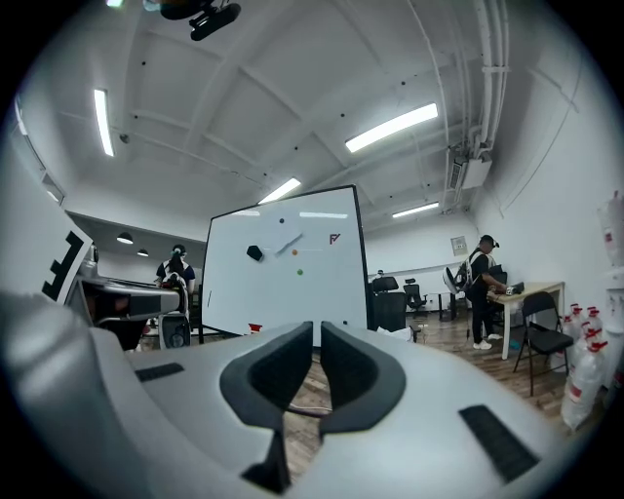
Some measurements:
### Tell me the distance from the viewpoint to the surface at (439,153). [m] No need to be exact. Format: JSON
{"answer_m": 2.2}

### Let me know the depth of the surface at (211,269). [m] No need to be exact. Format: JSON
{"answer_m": 1.0}

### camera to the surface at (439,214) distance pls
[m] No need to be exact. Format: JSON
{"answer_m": 4.2}

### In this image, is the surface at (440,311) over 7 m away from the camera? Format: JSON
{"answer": false}

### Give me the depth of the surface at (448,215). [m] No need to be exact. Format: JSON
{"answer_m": 4.0}

